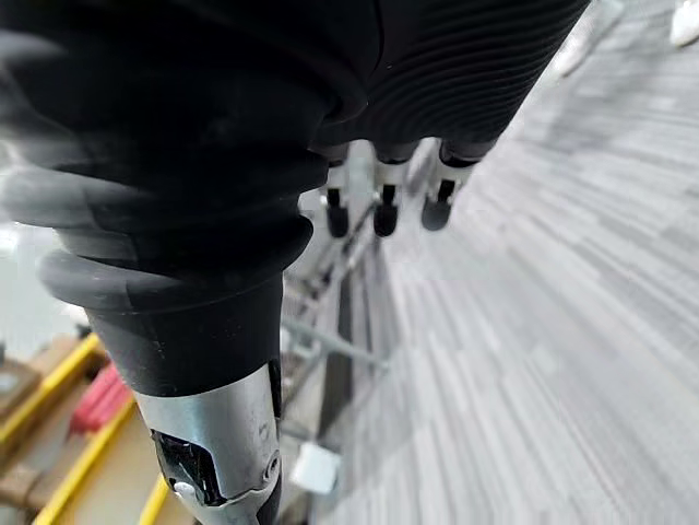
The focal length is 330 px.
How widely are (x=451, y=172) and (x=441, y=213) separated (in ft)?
0.102

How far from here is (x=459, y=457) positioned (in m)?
0.780

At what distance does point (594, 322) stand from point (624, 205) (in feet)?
0.892

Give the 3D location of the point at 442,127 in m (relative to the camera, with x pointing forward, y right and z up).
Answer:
(0.096, 0.030, 0.044)

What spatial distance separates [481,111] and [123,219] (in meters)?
0.088

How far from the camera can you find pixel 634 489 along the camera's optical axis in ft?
1.550

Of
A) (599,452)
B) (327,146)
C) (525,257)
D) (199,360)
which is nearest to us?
(199,360)

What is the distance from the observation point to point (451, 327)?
1.019m

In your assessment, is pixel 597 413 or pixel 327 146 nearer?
pixel 327 146

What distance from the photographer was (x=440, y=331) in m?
1.055

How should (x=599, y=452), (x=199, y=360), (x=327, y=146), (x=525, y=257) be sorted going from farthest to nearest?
(x=525, y=257) → (x=599, y=452) → (x=327, y=146) → (x=199, y=360)

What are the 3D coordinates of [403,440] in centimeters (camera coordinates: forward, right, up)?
(97.4, 18.6, -47.9)

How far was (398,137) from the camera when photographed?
0.101 meters

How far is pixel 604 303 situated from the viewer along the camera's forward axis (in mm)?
644

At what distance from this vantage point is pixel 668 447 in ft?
1.509

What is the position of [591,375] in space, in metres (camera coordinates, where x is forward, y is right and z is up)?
(0.603, 0.459, -0.179)

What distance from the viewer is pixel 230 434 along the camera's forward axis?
7.5 cm

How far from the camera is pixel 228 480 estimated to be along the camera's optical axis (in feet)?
0.248

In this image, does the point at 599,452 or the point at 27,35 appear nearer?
the point at 27,35

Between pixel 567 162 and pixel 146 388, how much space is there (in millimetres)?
1117

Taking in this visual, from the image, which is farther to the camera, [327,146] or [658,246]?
[658,246]

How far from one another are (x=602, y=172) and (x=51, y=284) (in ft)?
3.386

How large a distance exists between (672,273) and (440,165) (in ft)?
2.221
